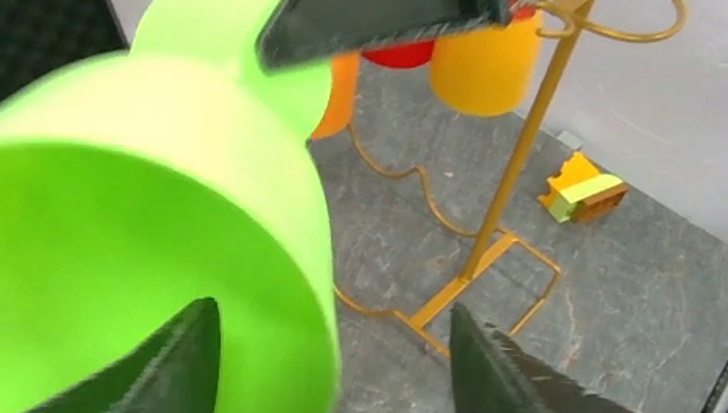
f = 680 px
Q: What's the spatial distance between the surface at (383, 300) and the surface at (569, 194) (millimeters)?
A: 236
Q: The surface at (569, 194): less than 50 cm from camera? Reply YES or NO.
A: NO
